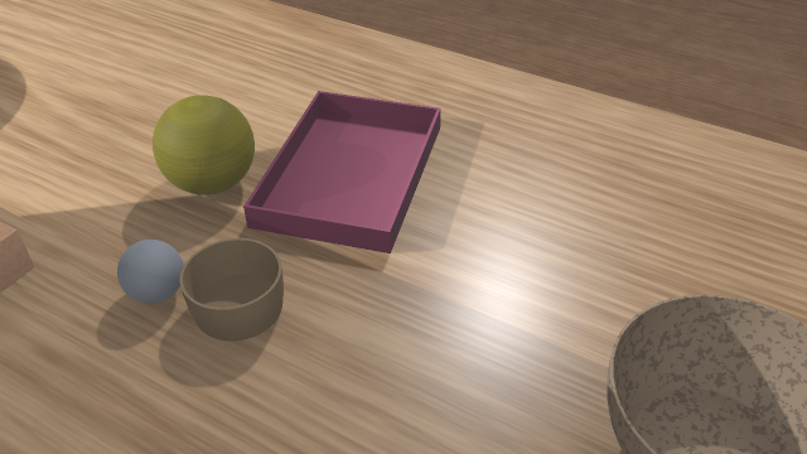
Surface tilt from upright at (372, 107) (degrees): 1
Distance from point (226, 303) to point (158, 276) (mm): 45
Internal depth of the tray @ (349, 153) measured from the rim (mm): 17
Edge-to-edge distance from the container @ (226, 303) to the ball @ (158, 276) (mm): 5
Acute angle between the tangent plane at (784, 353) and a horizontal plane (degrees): 76
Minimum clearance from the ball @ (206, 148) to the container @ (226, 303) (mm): 64
